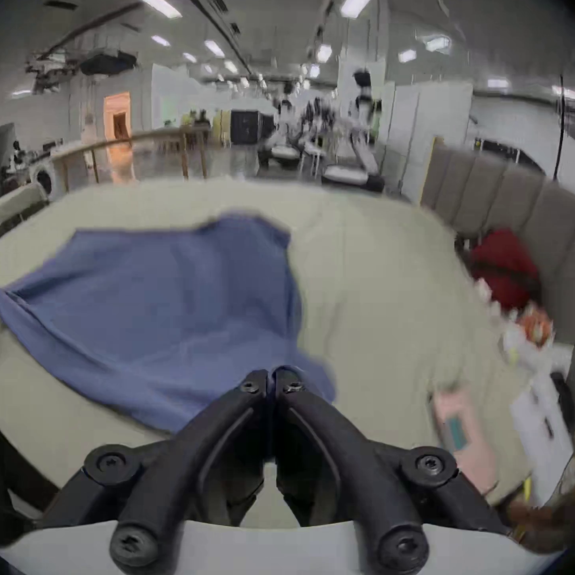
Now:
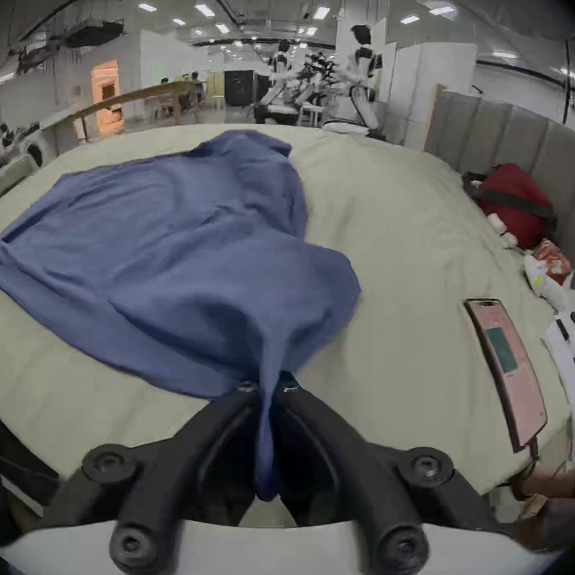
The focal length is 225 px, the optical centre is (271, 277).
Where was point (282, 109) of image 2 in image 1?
[285, 152]
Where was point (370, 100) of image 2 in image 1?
[370, 143]
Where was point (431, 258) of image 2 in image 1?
[407, 354]
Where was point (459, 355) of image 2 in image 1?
[413, 442]
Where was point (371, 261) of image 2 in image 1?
[352, 366]
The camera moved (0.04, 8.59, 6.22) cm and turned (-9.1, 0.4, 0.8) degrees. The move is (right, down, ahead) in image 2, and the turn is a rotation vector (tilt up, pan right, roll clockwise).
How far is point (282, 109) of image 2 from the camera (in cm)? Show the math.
Same point in image 1: (285, 152)
Lens distortion: too large to triangulate
Depth ≈ 287.4 cm
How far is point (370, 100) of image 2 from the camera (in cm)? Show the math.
Same point in image 1: (370, 143)
Lens distortion: too large to triangulate
Depth ≈ 173.8 cm
